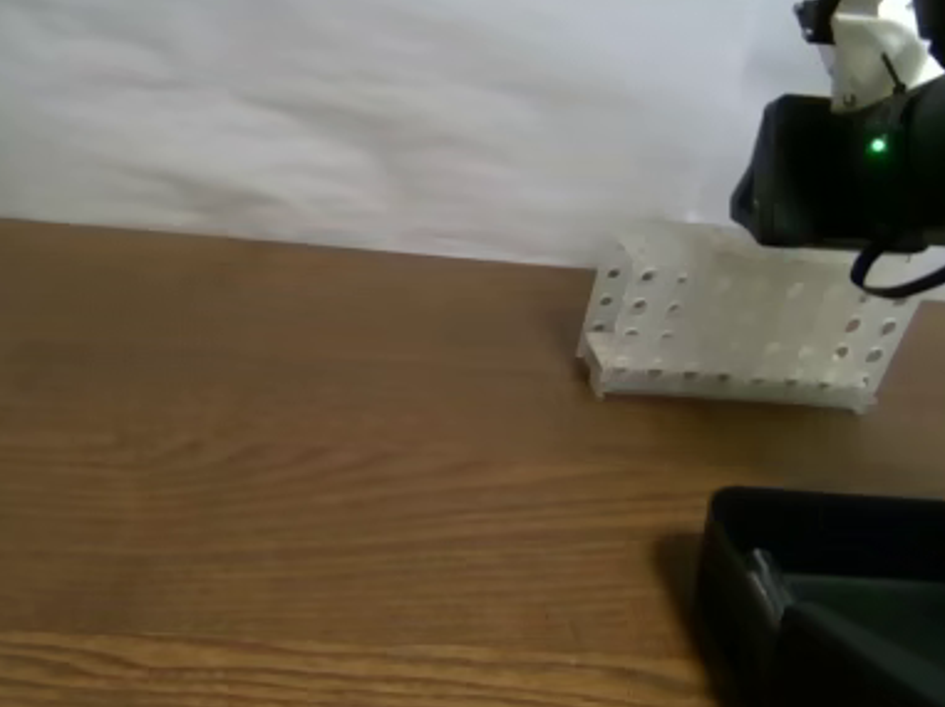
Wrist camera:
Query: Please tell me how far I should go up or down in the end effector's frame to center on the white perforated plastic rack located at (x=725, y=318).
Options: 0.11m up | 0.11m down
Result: 0.11m down
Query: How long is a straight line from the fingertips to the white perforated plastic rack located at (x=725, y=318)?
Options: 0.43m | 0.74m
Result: 0.43m
